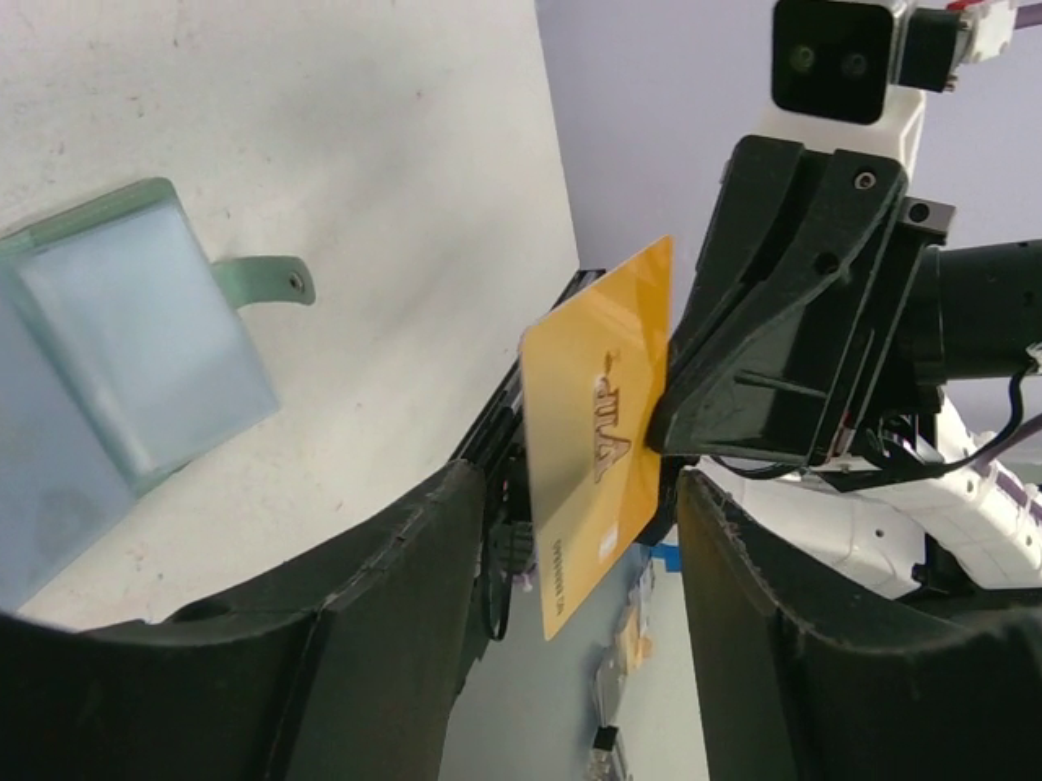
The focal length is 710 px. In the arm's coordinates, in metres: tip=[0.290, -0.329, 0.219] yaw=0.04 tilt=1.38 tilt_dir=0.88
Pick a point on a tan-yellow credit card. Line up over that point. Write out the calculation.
Tan-yellow credit card: at (591, 365)
Going straight down, the gripper lands at: (567, 478)
Error right in the image ≈ -0.003 m
Error up in the image ≈ 0.024 m
Image right, in the arm's axes = (cos(yaw), sin(yaw)) = (cos(0.04), sin(0.04)) = (0.999, 0.040)
Image up, in the arm's axes = (-sin(yaw), cos(yaw)) = (-0.040, 0.999)
Move = error right * image right + error up * image up = -0.003 * (0.999, 0.040) + 0.024 * (-0.040, 0.999) = (-0.004, 0.024) m
Target = tip + move = (0.290, -0.329) + (-0.004, 0.024) = (0.286, -0.305) m
Distance to move = sqrt((-0.004)^2 + 0.024^2) = 0.024 m
Already lined up (within 0.02 m)? 0.024 >= 0.02, so no
